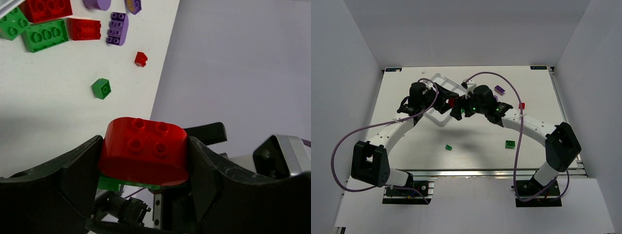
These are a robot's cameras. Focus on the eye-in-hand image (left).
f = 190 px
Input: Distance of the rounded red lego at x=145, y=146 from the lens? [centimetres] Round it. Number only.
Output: 12
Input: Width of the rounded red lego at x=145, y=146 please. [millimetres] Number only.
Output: 58
